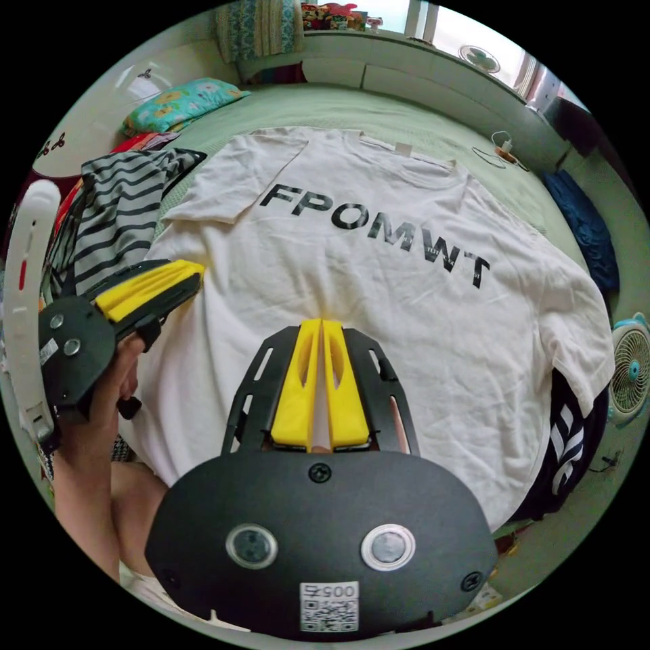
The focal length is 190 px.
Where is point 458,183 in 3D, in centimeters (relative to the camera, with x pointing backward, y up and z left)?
(-19.3, 22.4, -20.0)

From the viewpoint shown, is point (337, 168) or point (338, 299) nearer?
point (338, 299)

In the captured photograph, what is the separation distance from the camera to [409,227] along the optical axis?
0.167 metres

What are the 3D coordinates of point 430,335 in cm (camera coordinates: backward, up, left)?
(-14.0, -0.4, -8.3)

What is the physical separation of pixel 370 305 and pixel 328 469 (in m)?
0.123

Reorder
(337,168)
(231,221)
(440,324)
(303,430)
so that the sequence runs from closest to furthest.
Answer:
(303,430)
(440,324)
(231,221)
(337,168)

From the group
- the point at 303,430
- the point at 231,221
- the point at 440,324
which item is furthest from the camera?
the point at 231,221

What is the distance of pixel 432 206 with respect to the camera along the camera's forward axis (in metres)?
0.176

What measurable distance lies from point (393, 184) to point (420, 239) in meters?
0.091

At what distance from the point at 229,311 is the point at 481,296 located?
23.3 centimetres

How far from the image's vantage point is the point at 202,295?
0.148 metres

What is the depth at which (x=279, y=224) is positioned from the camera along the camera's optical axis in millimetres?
166

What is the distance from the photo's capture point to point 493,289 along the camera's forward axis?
148 mm

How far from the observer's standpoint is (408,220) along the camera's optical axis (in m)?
0.169

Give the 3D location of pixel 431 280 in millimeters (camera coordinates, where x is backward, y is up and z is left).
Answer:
(-152, 44, -94)

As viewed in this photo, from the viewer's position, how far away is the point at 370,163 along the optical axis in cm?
19.2

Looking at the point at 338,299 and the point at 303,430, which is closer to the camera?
the point at 303,430

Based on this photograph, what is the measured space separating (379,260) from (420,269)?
4.0 cm

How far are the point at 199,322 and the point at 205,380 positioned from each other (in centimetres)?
5.0

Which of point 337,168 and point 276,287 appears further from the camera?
point 337,168

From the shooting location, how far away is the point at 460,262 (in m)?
0.156

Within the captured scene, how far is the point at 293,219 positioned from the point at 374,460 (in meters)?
0.198

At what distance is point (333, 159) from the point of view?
19.2 centimetres
